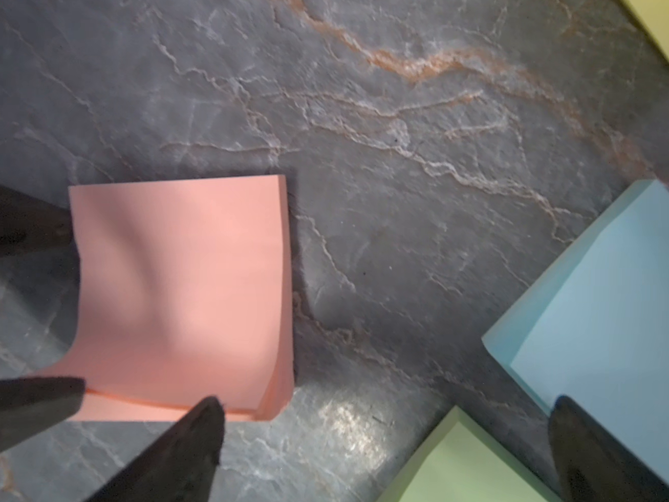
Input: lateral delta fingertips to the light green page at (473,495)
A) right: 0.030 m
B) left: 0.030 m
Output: A
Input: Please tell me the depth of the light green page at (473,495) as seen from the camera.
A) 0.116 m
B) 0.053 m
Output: A
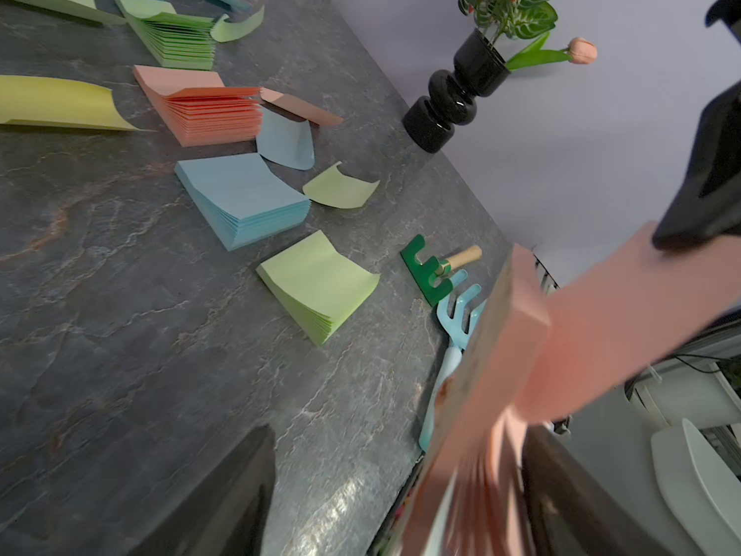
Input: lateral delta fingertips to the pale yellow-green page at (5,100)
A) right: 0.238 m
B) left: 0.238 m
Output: B
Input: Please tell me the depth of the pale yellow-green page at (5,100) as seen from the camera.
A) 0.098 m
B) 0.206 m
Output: B
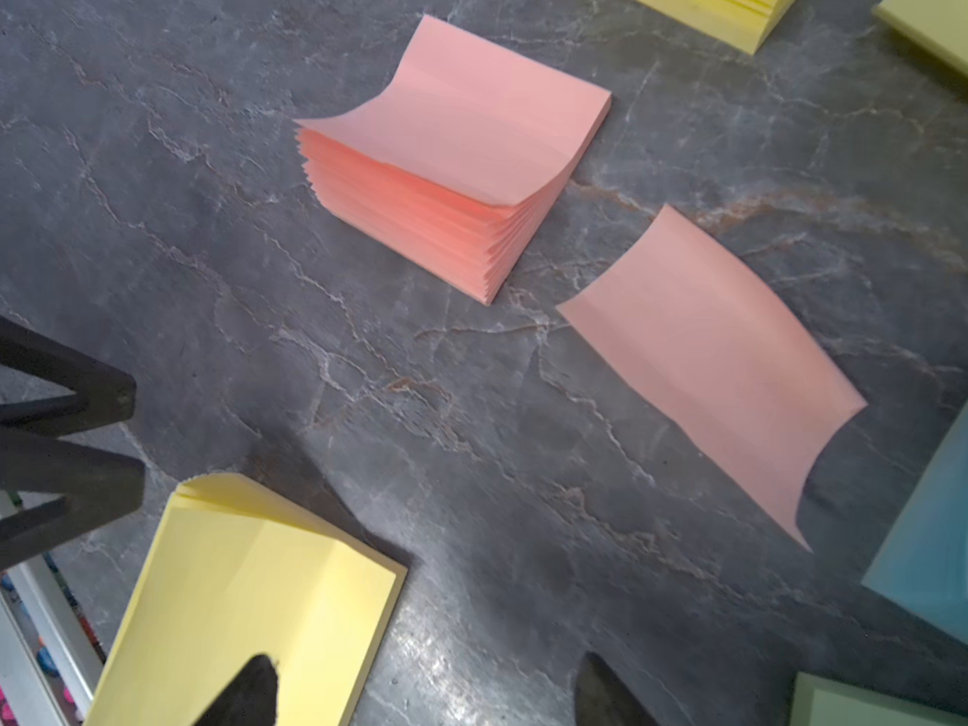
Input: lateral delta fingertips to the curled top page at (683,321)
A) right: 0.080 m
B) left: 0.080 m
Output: A
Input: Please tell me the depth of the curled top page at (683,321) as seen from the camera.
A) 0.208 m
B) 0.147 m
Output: B
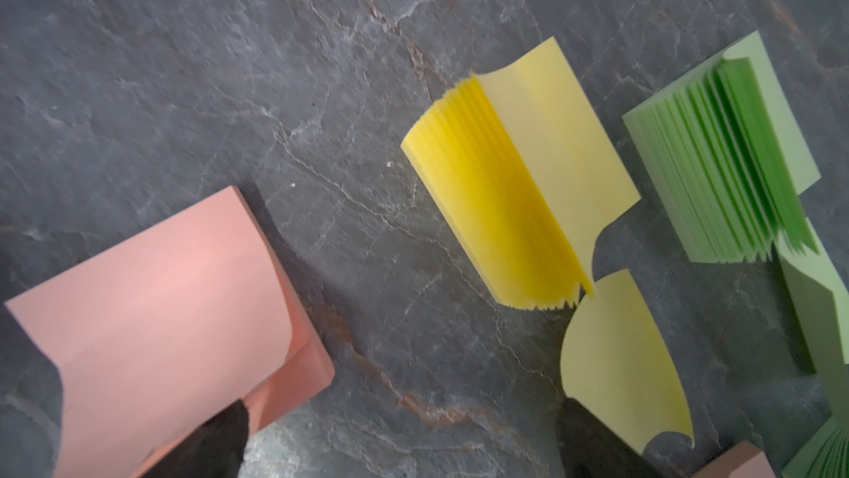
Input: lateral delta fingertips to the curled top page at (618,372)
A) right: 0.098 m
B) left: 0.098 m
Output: A
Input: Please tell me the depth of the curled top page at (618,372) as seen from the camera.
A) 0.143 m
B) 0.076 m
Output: A
